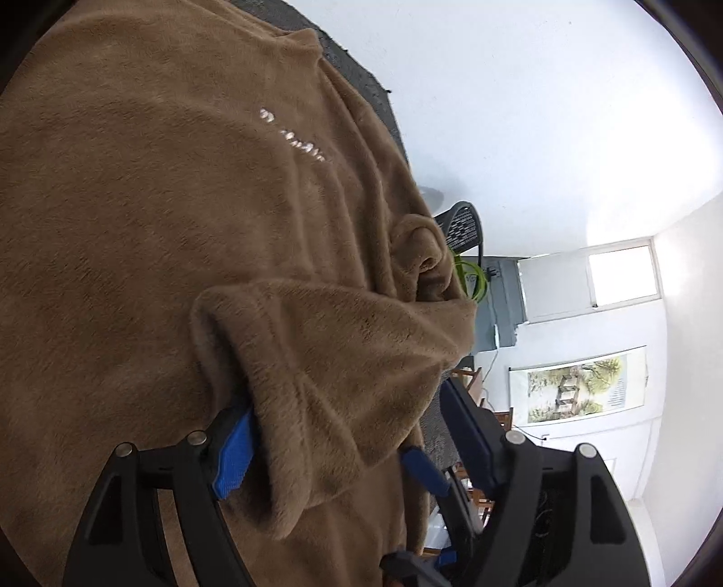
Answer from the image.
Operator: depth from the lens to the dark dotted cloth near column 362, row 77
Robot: About 38.0cm.
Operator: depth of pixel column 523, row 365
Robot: About 267.5cm.
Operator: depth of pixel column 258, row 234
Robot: About 13.6cm.
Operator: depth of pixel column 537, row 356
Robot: About 258.3cm.
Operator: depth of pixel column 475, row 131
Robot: About 63.8cm.
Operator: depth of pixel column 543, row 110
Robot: About 48.7cm.
